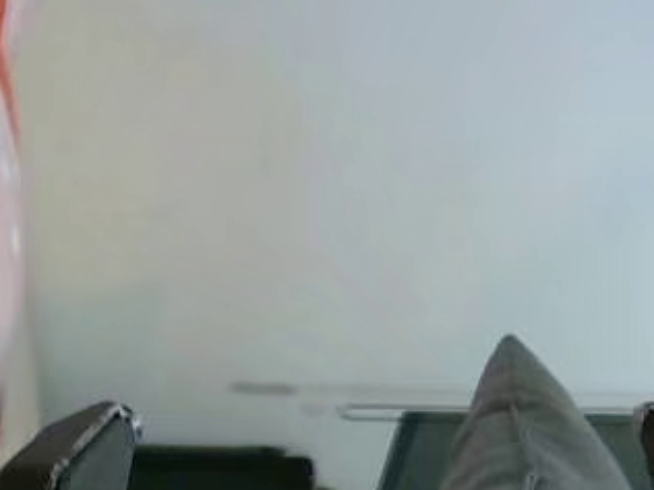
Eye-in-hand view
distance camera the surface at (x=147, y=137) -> 87.1 cm
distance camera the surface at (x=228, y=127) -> 86.6 cm
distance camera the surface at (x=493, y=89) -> 83.2 cm
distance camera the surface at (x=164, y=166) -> 89.1 cm
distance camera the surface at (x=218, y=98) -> 84.9 cm
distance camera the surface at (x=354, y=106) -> 85.5 cm
